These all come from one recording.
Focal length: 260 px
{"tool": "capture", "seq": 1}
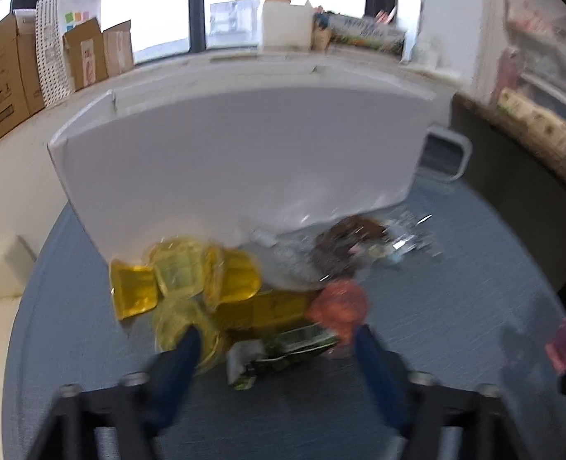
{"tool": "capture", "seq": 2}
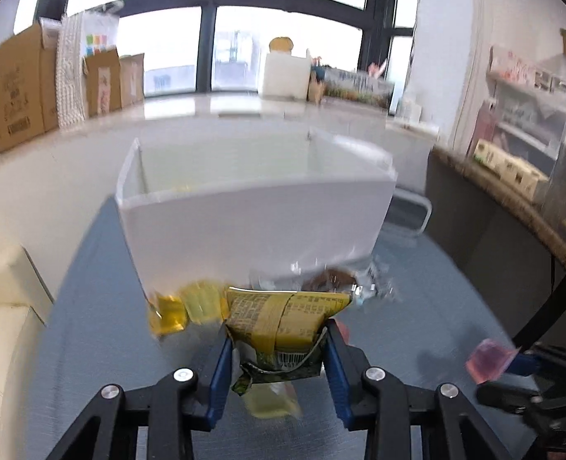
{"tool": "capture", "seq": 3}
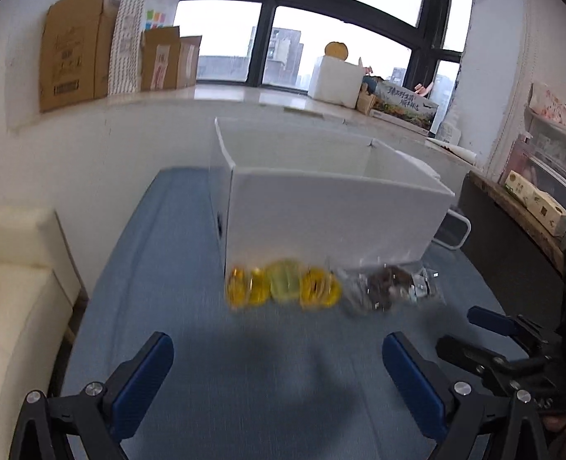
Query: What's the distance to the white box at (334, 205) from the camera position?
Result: Around 9.1 inches.
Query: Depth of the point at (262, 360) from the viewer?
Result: That's 7.4 inches.
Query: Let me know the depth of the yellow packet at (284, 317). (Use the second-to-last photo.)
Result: Depth: 4.2 inches.
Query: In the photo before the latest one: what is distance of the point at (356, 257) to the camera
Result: The depth is 12.8 inches.
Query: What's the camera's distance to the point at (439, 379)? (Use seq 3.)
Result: Approximately 2.6 inches.
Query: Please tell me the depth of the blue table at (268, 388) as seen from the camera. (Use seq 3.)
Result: The depth is 6.6 inches.
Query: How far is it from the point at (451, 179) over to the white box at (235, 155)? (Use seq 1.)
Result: Roughly 12.1 inches.
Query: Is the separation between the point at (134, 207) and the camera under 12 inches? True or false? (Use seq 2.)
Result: true
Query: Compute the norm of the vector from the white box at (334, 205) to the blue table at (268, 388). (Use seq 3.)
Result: About 6.6 inches apart.
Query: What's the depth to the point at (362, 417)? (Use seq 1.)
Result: About 4.2 inches from the camera.
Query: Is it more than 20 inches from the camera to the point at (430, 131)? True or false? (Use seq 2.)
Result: true
